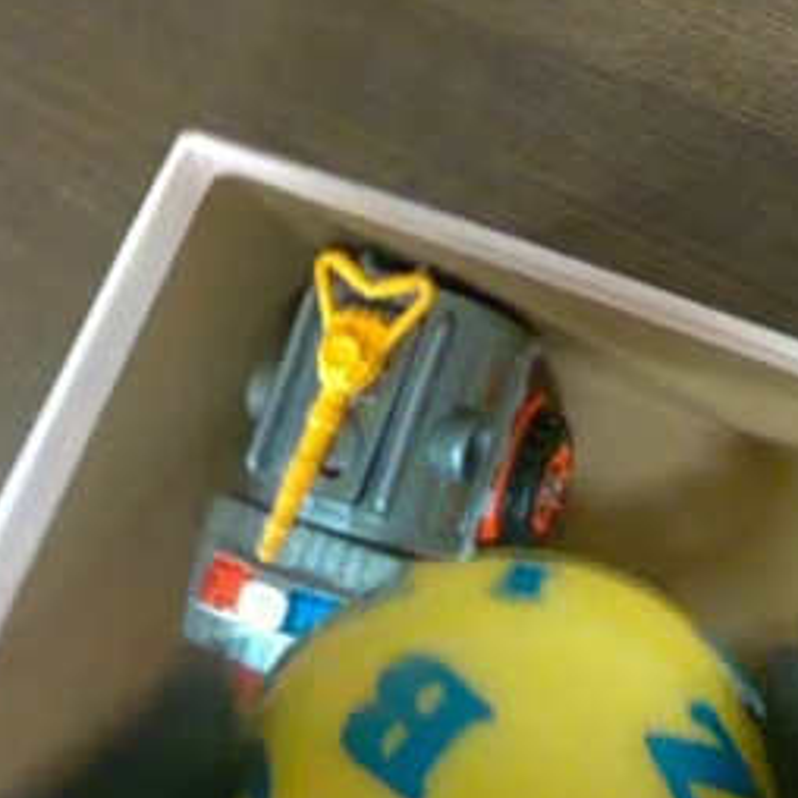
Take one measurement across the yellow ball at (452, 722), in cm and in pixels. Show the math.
Real size ≈ 4.0 cm
Edge pixels: (259, 722), (755, 722)
Apparent size = 755 - 259 = 496 px
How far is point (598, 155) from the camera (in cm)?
27.4
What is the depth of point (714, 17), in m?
0.277
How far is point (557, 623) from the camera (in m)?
0.082
